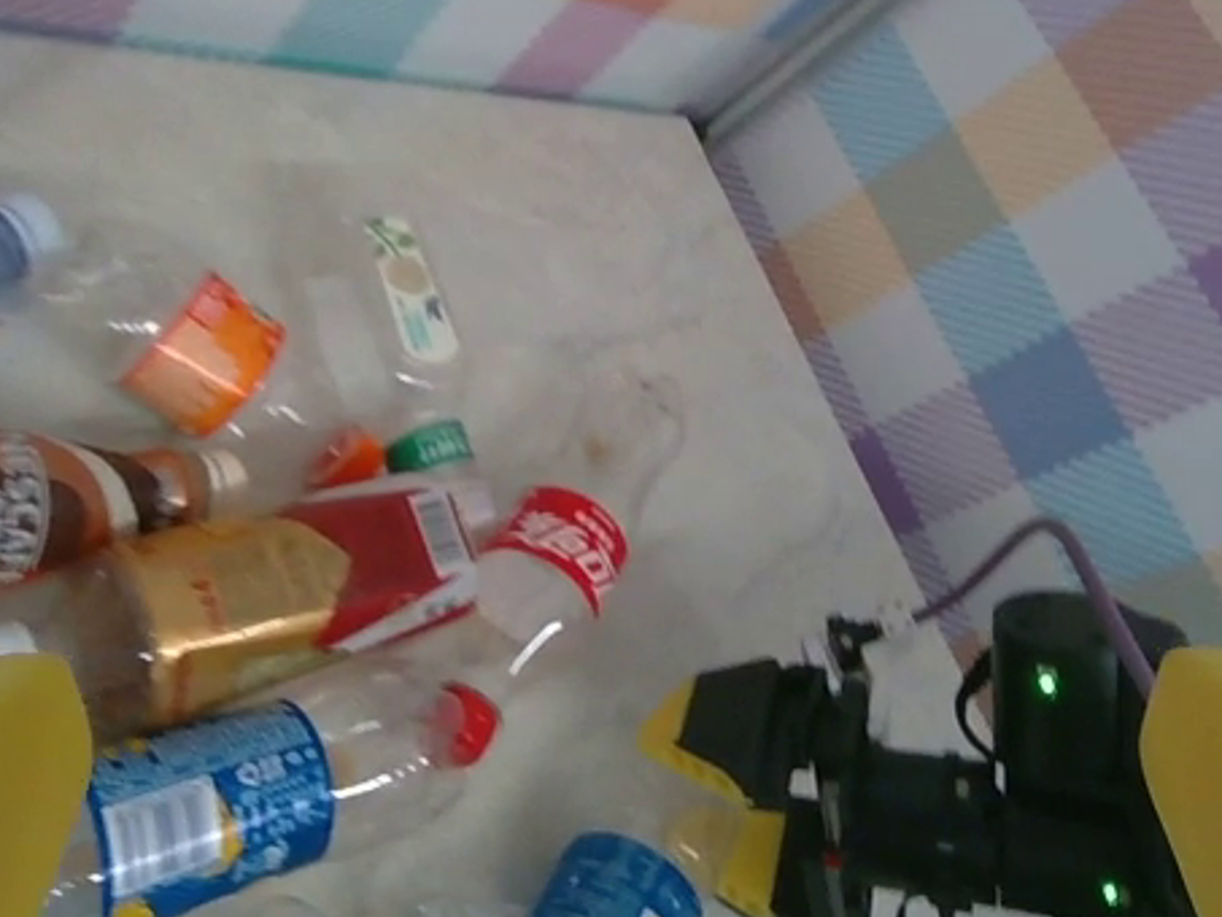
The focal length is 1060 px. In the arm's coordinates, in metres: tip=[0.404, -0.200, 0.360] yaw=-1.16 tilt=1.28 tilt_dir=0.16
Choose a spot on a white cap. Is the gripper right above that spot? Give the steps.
White cap: pixel (31, 211)
Where the gripper would land: below the picture
Error right in the picture ≈ -0.054 m
Error up in the picture ≈ 0.262 m
Picture right, in the arm's axes = (cos(yaw), sin(yaw)) = (cos(-1.16), sin(-1.16)) = (0.399, -0.917)
Picture up, in the arm's axes = (-sin(yaw), cos(yaw)) = (0.917, 0.399)
Move = error right × picture right + error up × picture up = -0.054 × (0.399, -0.917) + 0.262 × (0.917, 0.399) = (0.219, 0.154) m
Goal = tip + move = (0.404, -0.200) + (0.219, 0.154) = (0.623, -0.046) m
Length of the move = √(0.219² + 0.154²) = 0.268 m
Lined up (within 0.02 m)? 0.268 ≥ 0.02, so no
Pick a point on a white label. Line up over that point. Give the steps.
White label: pixel (414, 298)
Where the gripper would land: below the picture
Error right in the picture ≈ 0.104 m
Error up in the picture ≈ 0.298 m
Picture right, in the arm's axes = (cos(yaw), sin(yaw)) = (cos(-1.16), sin(-1.16)) = (0.399, -0.917)
Picture up, in the arm's axes = (-sin(yaw), cos(yaw)) = (0.917, 0.399)
Move = error right × picture right + error up × picture up = 0.104 × (0.399, -0.917) + 0.298 × (0.917, 0.399) = (0.315, 0.024) m
Goal = tip + move = (0.404, -0.200) + (0.315, 0.024) = (0.719, -0.176) m
Length of the move = √(0.315² + 0.024²) = 0.316 m
Lined up before the move (within 0.02 m)? 0.316 ≥ 0.02, so no
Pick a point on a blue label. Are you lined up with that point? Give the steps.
Blue label: pixel (217, 805)
Where the gripper would land: below the picture
Error right in the picture ≈ 0.070 m
Error up in the picture ≈ 0.070 m
Picture right, in the arm's axes = (cos(yaw), sin(yaw)) = (cos(-1.16), sin(-1.16)) = (0.399, -0.917)
Picture up, in the arm's axes = (-sin(yaw), cos(yaw)) = (0.917, 0.399)
Move = error right × picture right + error up × picture up = 0.070 × (0.399, -0.917) + 0.070 × (0.917, 0.399) = (0.092, -0.036) m
Goal = tip + move = (0.404, -0.200) + (0.092, -0.036) = (0.496, -0.236) m
Length of the move = √(0.092² + (-0.036)²) = 0.099 m
Lined up (within 0.02 m)? 0.099 ≥ 0.02, so no
